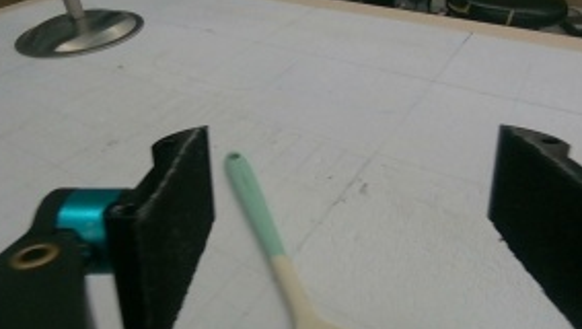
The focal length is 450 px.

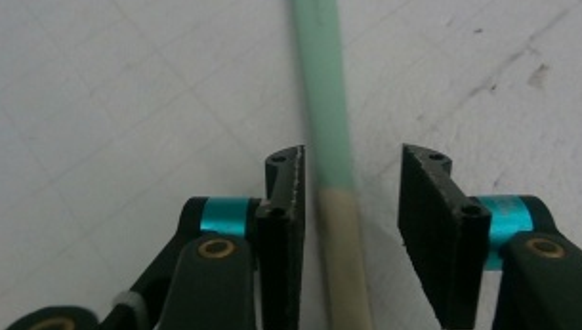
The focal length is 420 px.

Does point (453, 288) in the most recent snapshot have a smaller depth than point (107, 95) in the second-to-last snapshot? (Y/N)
Y
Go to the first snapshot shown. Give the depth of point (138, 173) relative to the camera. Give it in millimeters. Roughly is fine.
321
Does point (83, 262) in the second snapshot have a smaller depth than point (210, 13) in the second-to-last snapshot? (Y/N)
Y
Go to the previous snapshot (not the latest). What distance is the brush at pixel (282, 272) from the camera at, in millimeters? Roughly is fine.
243
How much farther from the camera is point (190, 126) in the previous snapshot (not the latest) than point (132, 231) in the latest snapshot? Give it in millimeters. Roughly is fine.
253
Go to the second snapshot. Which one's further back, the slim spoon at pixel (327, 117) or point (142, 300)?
slim spoon at pixel (327, 117)
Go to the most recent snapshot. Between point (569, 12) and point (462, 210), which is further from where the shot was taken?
point (569, 12)
